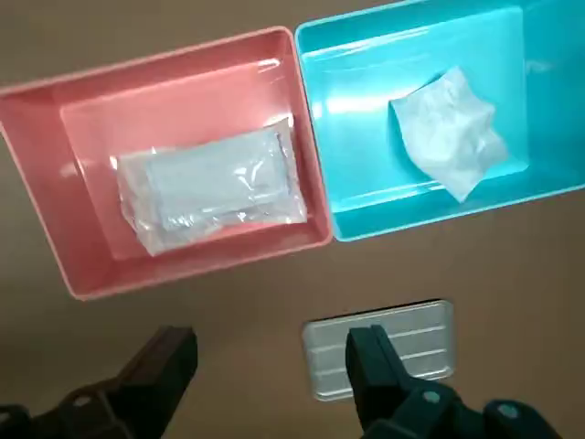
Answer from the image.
Placing a thin print of this photo face up on a lightbox and looking down, which side would the blue box near column 420, row 208 appear on: left or right?
Answer:
right
To set a cup down right next to the used mask near column 449, row 132, which side of the image should it go on, left or right?
Answer:
right
Is it false that the used mask near column 449, row 132 sits left of the photo's centre?
Answer:
yes
